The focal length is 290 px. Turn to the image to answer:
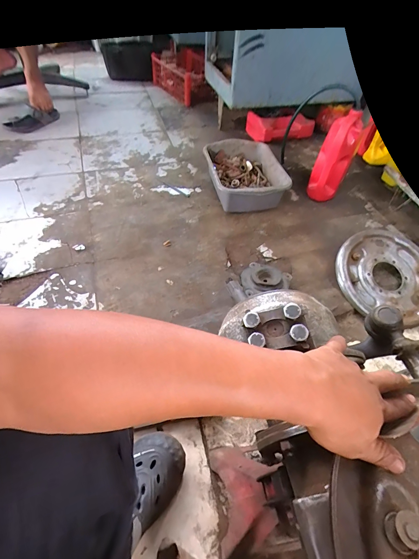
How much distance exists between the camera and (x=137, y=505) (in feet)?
1.553

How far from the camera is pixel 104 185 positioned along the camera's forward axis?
3.344ft

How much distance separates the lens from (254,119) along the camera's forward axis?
3.670ft

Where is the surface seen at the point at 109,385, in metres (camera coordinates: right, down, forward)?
(-0.059, 0.063, 0.174)

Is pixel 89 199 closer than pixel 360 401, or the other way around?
pixel 360 401

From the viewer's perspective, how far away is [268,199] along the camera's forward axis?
3.127 feet

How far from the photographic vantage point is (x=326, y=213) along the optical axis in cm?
103.3

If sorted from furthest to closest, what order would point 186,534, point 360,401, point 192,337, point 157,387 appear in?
point 186,534, point 360,401, point 192,337, point 157,387

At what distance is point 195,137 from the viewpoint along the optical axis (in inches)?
45.29

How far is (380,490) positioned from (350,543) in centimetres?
5.0

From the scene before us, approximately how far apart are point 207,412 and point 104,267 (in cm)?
71.7

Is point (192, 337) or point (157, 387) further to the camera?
point (192, 337)

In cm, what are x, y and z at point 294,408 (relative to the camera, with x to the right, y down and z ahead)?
(6.1, 9.3, 21.2)

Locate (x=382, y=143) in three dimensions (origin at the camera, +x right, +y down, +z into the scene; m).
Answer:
(0.625, -0.490, 1.061)

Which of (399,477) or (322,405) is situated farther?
(399,477)

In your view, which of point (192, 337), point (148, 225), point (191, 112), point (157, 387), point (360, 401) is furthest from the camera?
point (191, 112)

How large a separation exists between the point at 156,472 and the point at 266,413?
415mm

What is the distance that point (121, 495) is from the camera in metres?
0.241

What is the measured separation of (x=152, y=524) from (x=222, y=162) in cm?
98.4

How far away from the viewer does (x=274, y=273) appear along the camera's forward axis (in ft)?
2.644

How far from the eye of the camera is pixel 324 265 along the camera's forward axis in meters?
0.873

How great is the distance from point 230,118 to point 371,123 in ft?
1.716

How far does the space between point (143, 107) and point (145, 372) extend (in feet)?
4.266
